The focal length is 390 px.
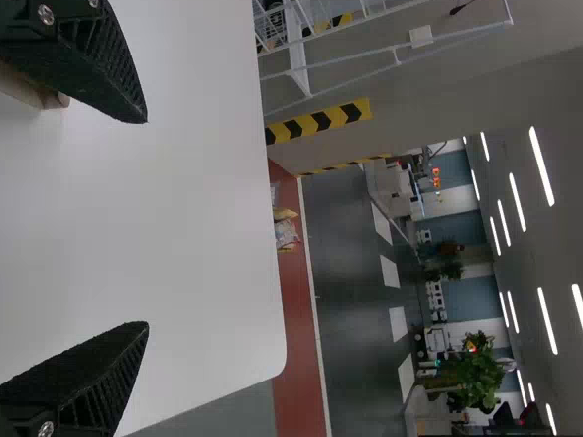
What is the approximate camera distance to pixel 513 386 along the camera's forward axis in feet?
37.48

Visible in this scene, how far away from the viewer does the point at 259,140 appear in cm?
63.7

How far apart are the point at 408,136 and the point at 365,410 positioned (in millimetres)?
3013

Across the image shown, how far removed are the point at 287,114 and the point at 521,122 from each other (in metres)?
1.64

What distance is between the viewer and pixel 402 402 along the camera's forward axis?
19.900ft

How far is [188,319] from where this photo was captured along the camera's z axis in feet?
1.27

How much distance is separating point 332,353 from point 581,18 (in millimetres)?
2954

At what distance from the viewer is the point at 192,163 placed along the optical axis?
45.1cm

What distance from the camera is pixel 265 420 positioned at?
2160 mm

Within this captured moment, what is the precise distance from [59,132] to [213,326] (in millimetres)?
238

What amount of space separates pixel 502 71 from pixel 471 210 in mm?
9879

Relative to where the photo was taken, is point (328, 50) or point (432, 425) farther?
point (432, 425)

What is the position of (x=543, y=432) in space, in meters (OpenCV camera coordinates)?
(3.528, 3.006, 5.293)

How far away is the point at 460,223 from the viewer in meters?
11.38

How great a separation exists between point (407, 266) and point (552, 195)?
466.6 cm

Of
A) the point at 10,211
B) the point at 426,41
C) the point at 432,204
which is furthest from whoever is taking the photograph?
the point at 432,204

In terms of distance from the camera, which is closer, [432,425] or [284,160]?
[284,160]

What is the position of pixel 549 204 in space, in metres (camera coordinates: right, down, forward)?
(3.938, -0.213, 5.797)

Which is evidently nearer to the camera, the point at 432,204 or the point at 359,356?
the point at 359,356

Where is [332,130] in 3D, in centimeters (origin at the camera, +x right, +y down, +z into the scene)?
(26.2, -56.2, 248.2)

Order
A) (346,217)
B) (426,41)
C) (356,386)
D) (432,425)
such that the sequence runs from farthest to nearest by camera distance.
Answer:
1. (432,425)
2. (346,217)
3. (356,386)
4. (426,41)

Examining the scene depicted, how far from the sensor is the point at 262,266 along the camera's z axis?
55.7 cm

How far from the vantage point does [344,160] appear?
3005 mm
